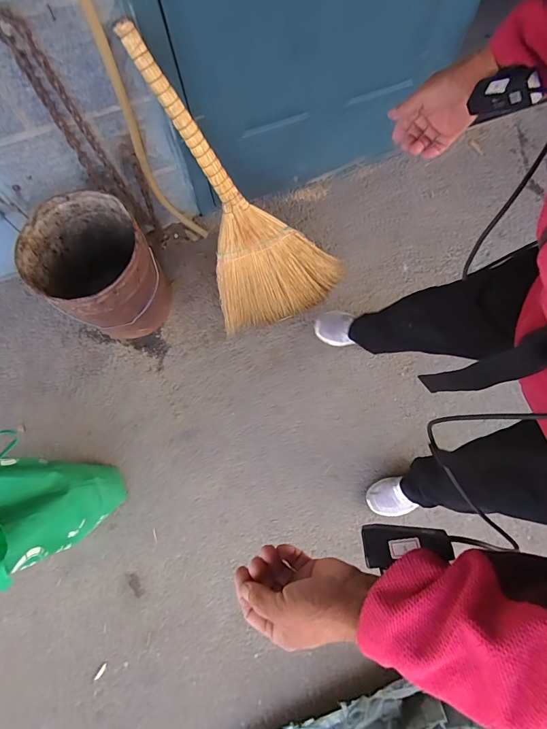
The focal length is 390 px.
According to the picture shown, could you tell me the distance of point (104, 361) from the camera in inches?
46.55

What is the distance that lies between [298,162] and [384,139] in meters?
0.294

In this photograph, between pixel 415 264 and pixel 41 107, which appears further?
pixel 415 264

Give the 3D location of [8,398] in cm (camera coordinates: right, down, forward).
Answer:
(-79.3, 10.3, 116.2)

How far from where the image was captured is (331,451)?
3.711ft

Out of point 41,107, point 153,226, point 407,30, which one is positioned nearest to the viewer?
point 41,107

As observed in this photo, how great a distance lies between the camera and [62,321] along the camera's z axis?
3.945 ft

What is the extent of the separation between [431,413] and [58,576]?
44.78 inches

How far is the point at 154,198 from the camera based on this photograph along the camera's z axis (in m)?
1.133

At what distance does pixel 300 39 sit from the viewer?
3.026 feet

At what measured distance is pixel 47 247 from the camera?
3.261 feet

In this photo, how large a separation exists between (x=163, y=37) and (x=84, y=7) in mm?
163

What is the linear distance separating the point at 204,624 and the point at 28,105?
128.4cm

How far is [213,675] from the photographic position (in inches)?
38.95

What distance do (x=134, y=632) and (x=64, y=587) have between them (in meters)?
0.223

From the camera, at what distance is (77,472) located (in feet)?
3.191

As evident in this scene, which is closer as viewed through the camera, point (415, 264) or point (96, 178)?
point (96, 178)

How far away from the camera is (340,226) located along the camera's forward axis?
1.288 meters

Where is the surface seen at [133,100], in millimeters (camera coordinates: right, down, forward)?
(-318, -597, 879)

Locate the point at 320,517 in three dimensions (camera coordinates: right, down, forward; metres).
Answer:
(0.131, 0.429, 1.092)

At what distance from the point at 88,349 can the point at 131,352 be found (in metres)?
0.131

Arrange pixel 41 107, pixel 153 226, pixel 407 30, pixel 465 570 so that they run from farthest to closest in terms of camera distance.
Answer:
pixel 153 226
pixel 407 30
pixel 41 107
pixel 465 570

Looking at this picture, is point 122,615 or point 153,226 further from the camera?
point 153,226
